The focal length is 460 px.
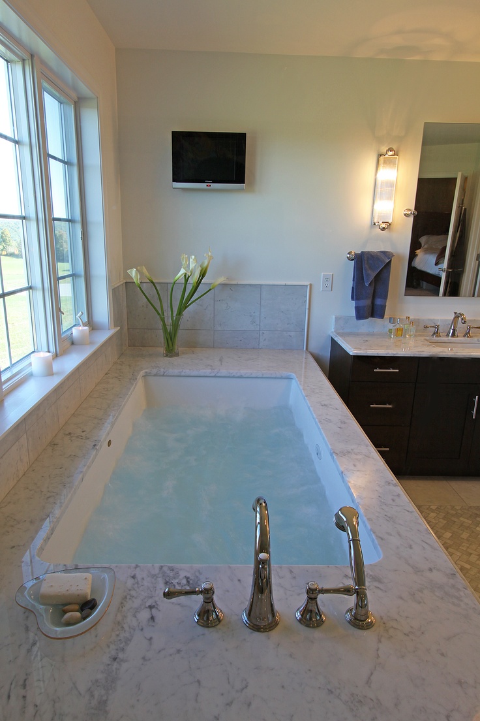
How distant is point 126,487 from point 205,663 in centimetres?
114

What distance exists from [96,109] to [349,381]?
218 cm

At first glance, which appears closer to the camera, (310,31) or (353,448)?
(353,448)

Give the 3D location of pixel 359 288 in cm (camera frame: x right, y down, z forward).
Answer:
(82, -49, 317)

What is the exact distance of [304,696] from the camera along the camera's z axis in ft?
2.90

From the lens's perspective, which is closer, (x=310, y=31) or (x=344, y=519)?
(x=344, y=519)

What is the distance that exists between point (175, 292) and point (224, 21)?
1631mm

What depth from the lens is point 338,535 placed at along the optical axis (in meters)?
1.68

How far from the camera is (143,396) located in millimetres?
2945

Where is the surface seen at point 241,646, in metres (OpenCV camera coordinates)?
(0.00, 0.61, 0.99)

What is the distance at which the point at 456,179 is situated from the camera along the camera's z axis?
3.13 m

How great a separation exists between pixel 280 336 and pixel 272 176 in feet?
3.65

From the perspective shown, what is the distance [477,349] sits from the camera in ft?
9.43

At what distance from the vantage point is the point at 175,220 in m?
3.23

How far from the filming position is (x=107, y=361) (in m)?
2.94

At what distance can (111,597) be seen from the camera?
3.67 ft

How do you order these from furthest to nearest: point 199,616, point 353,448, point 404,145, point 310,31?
point 404,145 > point 310,31 > point 353,448 > point 199,616

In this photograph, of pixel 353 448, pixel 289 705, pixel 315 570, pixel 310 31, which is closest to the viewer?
pixel 289 705

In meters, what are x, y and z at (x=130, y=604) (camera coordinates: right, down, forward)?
(-0.26, 0.58, 1.10)

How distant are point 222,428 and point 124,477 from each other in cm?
78

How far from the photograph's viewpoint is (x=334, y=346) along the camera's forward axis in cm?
328

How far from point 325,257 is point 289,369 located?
0.89 metres

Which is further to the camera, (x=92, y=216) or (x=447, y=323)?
(x=447, y=323)
